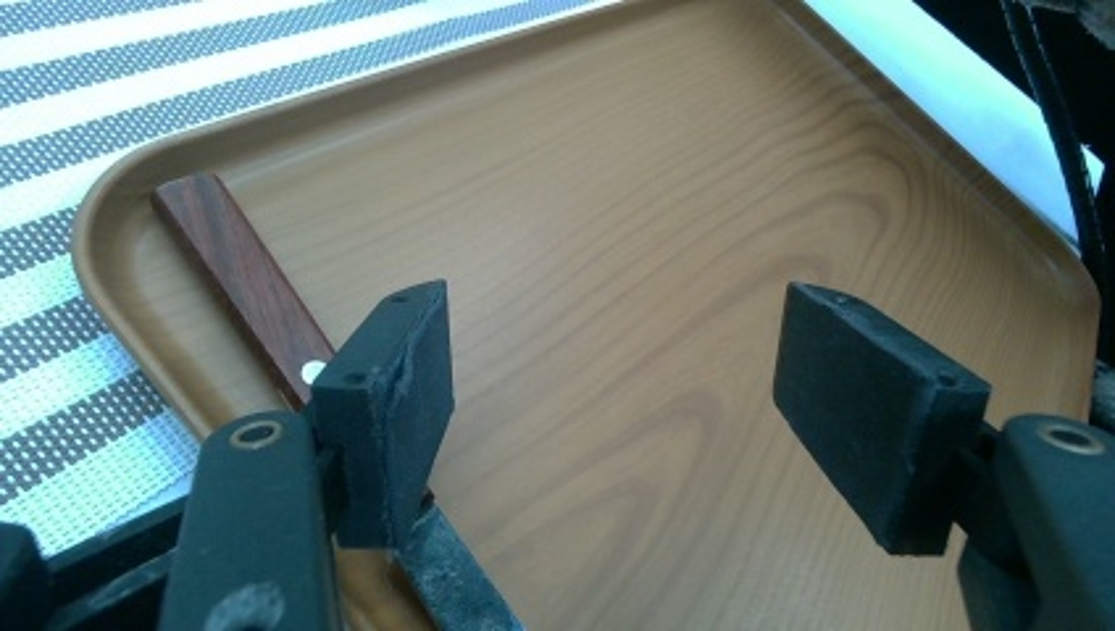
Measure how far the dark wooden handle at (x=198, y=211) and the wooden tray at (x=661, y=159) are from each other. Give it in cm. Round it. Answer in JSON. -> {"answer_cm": 16}
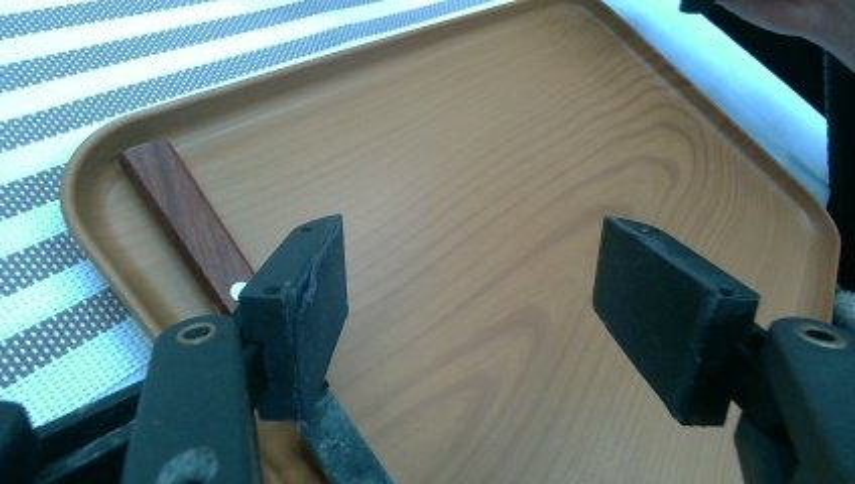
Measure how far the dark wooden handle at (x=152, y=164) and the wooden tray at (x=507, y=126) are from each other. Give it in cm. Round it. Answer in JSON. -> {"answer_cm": 17}
